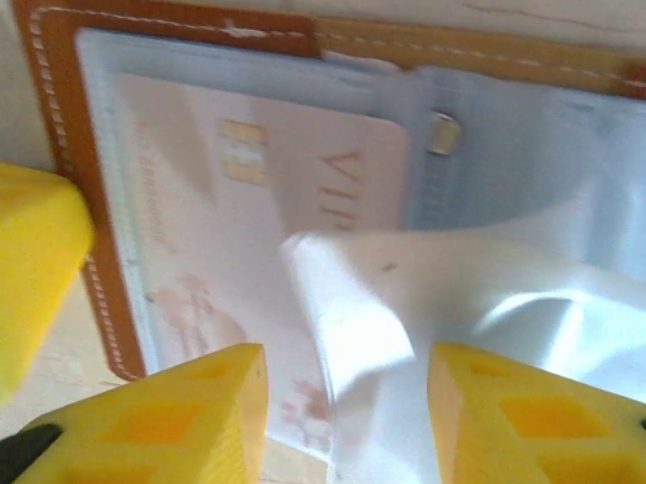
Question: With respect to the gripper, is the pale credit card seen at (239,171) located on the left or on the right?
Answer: left

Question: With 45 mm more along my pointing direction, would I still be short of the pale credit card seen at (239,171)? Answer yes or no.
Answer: no

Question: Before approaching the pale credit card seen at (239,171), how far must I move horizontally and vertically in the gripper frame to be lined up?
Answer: left 21 mm; up 30 mm

